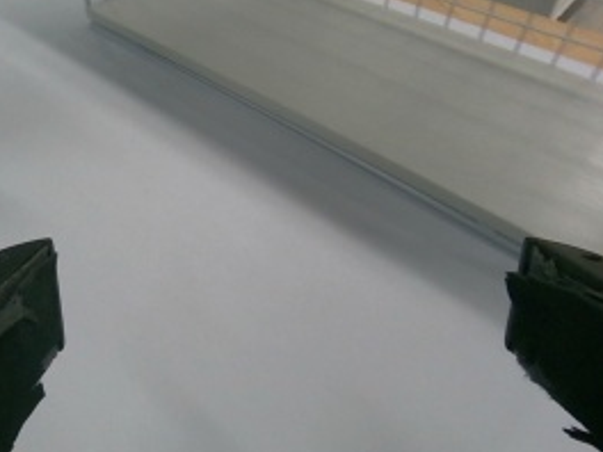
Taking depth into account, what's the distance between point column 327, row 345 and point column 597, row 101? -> 9.4 in.
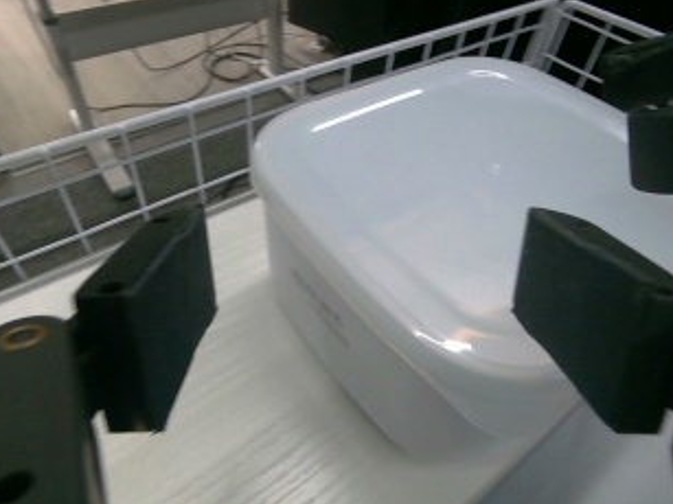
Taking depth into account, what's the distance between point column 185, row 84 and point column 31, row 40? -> 29.6 in.
